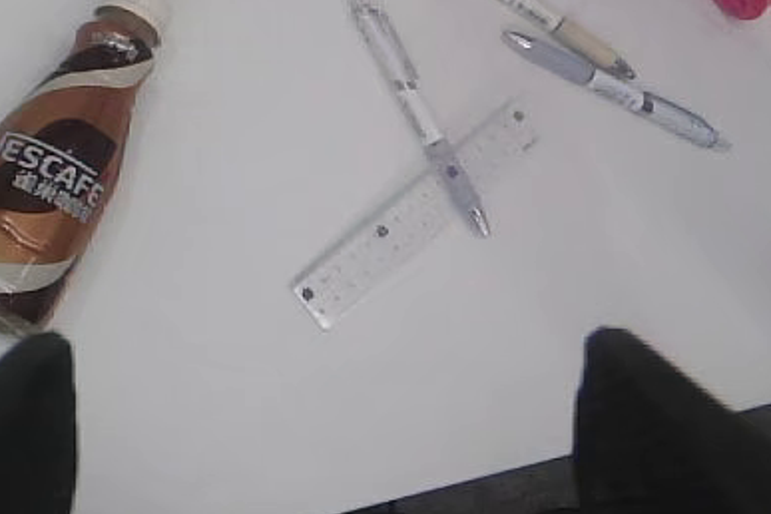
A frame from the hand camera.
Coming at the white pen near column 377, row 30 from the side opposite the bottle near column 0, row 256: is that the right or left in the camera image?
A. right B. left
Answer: A.
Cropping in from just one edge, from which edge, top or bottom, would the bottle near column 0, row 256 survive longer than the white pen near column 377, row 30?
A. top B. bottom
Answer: A.
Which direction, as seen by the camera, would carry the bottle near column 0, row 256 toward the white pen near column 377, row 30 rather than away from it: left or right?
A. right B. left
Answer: A.
